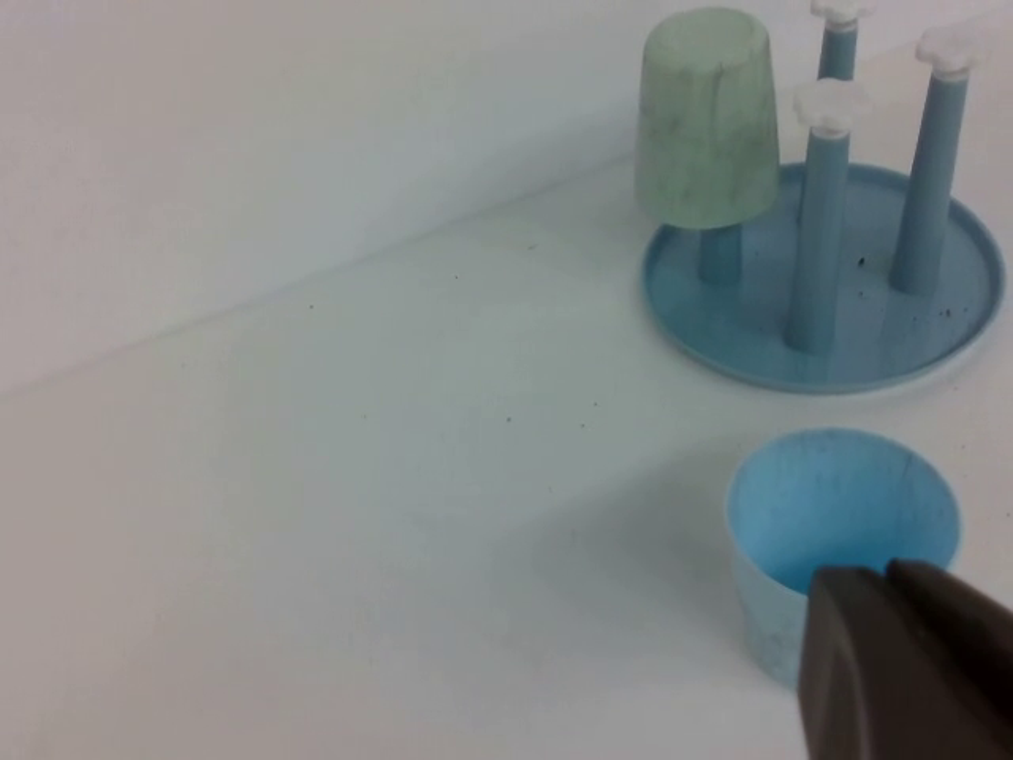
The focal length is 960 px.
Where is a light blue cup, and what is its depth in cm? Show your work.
Position in the image: (825, 497)
Edge pixels: (740, 596), (918, 456)
Span in the image = sqrt((918 - 740)^2 + (596 - 456)^2) = 226 px
True span ≈ 8.3 cm
Depth = focal length * true span / span in the image = 960 * 8.3 / 226 = 35.3 cm
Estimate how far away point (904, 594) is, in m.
0.10
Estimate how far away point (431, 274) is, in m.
0.64
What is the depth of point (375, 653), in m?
0.45
